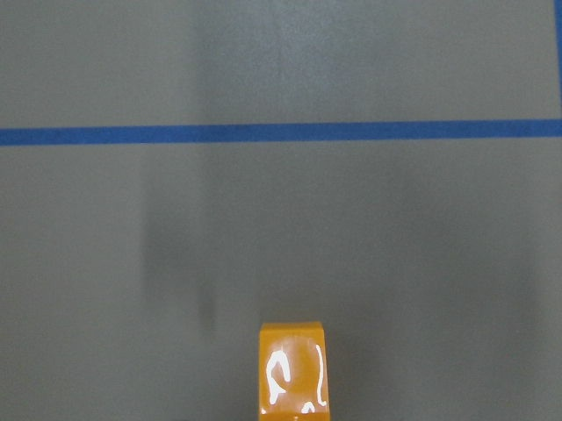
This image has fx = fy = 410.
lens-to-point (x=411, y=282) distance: 215 millimeters
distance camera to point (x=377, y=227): 218 millimeters
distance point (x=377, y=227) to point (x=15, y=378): 210 millimeters
